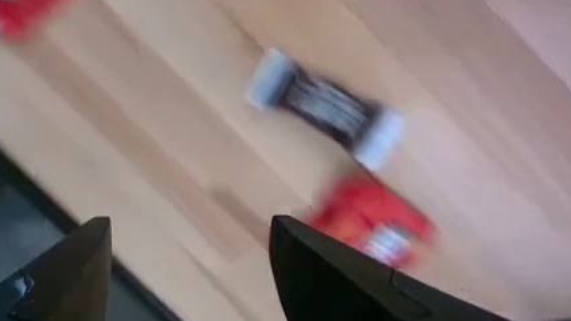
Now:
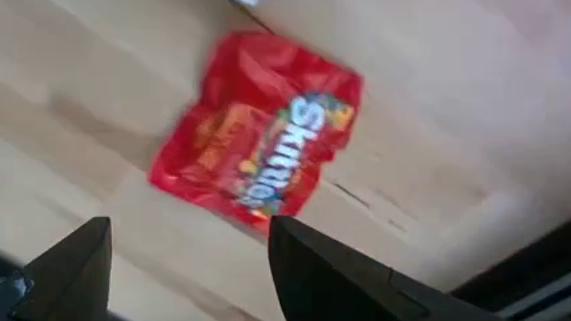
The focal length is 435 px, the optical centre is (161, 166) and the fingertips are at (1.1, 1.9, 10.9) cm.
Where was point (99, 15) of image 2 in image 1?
[268, 150]
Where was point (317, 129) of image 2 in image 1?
[395, 249]
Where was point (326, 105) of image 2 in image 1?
[404, 235]
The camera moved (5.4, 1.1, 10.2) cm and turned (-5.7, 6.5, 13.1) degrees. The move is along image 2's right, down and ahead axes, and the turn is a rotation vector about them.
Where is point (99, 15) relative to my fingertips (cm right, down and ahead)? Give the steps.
In image 1: (268, 150)
Lens distortion: small
Corrected for the turn = (268, 150) rotated by (5.7, -6.5, -13.1) degrees = (207, 89)
Shift in x = 207 - 99 = 108 px
Pixels from centre = 207 - 161 = 46 px
Depth = (focal length * move right - pixels from centre * move ahead) / shift = (435 * 5.4 - 46 * 10.2) / 108 = (2349 - 469.2) / 108 = 1879.8 / 108 = 17.4 cm
Right of the camera = (x - centre x) * depth / focal length = (99 - 161) * 17.4 / 435 = -2.5 cm
Down from the camera = (y - centre y) * depth / focal length = (15 - 166) * 17.4 / 435 = -6.0 cm
From the fingertips = (right, down, depth) - fingertips = (-2.5, -6.0, 17.4) - (1.1, 1.9, 10.9) = (-3.6, -7.9, 6.5) cm
Would the fingertips close on that exact spot? no
